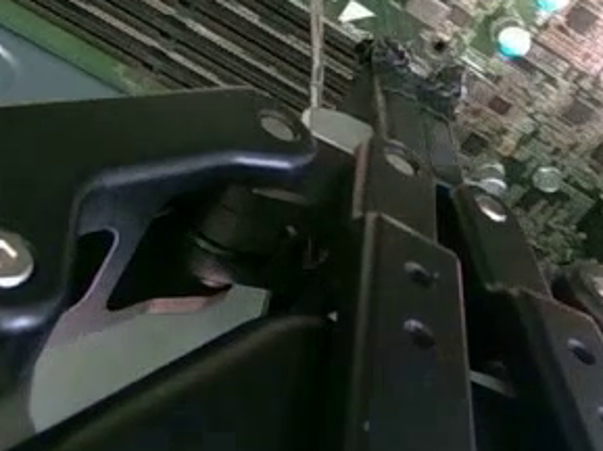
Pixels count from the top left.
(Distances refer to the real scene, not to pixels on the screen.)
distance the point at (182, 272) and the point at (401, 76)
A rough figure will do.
~7cm
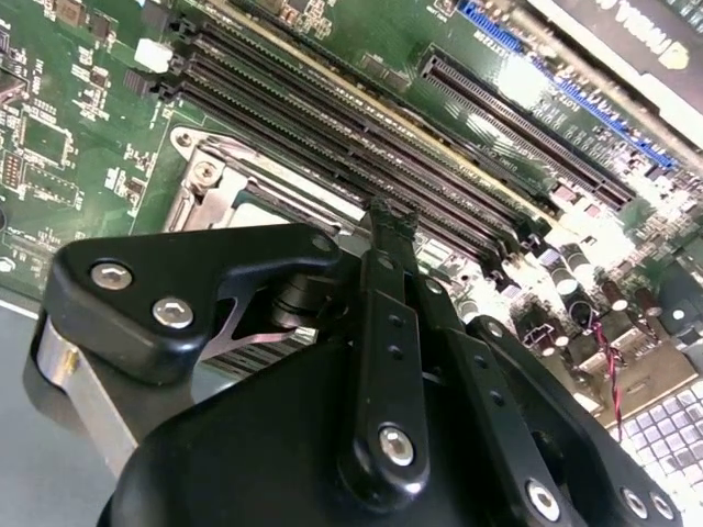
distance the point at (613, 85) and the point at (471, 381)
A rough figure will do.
~6cm
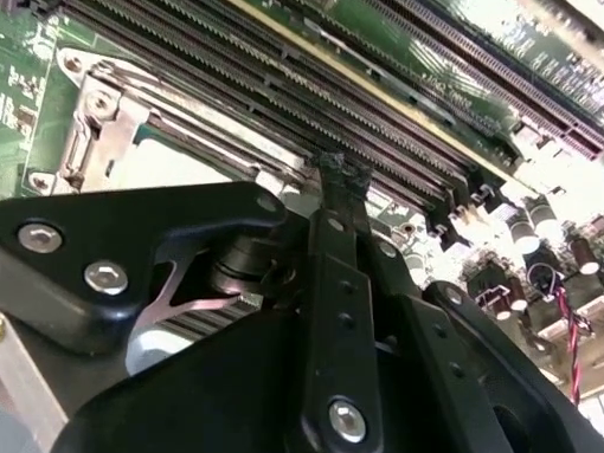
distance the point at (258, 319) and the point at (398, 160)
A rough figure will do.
~9cm
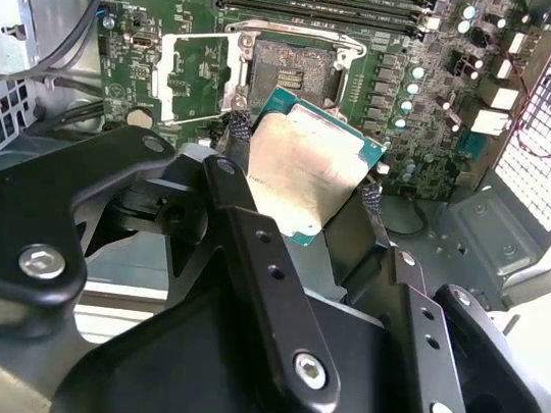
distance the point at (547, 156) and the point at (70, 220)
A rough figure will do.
~28cm
